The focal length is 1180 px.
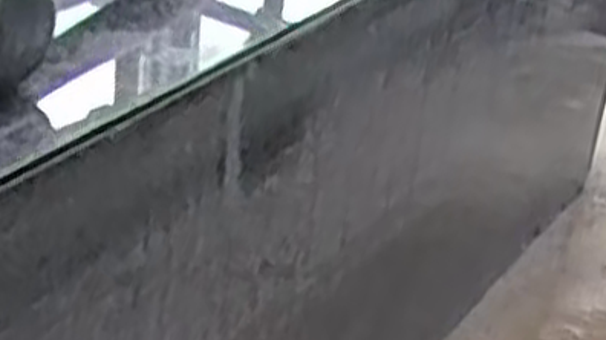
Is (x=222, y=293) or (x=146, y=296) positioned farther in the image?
(x=222, y=293)

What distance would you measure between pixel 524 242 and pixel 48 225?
0.804 meters

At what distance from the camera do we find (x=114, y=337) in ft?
1.950

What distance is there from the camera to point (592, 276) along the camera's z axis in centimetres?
121.0

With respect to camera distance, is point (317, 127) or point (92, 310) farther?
point (317, 127)

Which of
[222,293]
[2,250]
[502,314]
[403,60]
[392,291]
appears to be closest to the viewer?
[2,250]

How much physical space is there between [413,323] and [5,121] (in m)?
0.603

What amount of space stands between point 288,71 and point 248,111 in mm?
36

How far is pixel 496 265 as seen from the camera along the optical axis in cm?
118.2

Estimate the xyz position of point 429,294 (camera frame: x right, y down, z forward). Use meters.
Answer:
(0.114, 0.112, 1.079)

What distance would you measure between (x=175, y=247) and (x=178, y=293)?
0.033m

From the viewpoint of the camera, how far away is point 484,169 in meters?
1.291

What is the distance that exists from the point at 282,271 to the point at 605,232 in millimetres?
654

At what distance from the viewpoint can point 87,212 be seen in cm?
53.3

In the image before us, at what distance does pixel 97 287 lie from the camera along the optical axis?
56.4 centimetres

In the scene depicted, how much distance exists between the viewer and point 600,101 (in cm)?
160.4

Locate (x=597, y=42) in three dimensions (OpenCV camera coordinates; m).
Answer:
(0.434, -0.189, 1.753)

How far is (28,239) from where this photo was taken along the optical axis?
498mm

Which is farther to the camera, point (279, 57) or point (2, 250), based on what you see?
point (279, 57)

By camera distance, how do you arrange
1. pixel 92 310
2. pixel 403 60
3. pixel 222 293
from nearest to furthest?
pixel 92 310
pixel 222 293
pixel 403 60

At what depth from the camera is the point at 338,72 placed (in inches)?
27.60

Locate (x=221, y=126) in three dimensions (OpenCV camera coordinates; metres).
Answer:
(-0.042, -0.022, 0.603)
